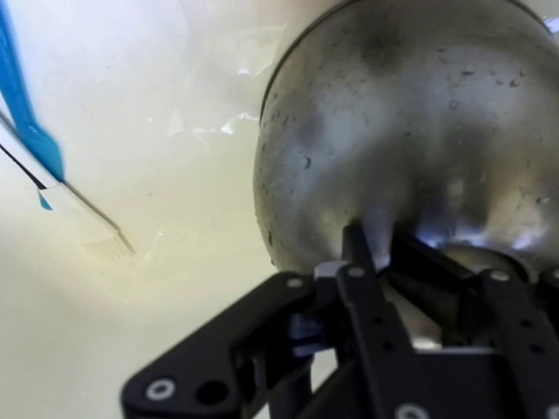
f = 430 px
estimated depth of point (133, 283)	41.4 centimetres
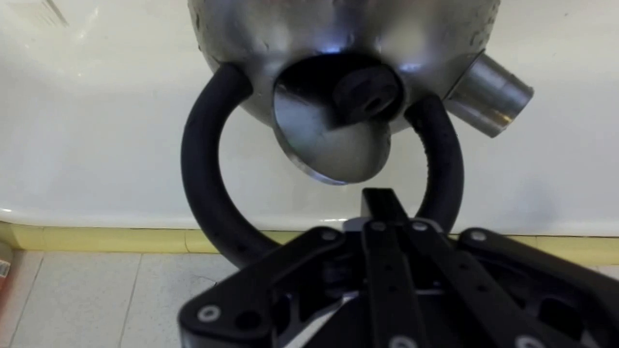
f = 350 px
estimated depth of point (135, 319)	34.2 centimetres
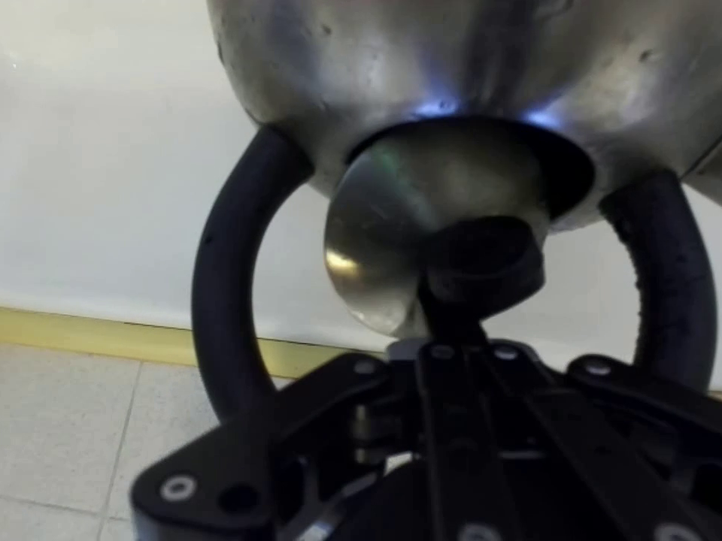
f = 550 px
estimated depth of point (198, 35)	30.6 centimetres
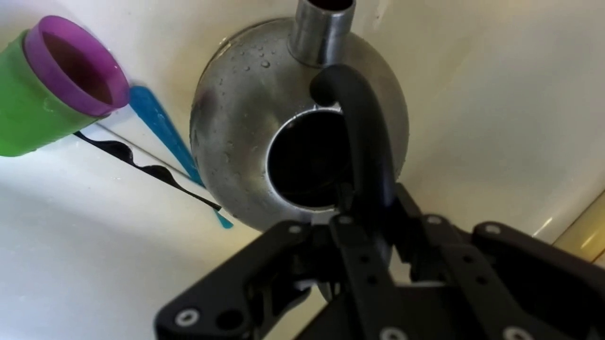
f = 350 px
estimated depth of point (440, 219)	13.1 centimetres
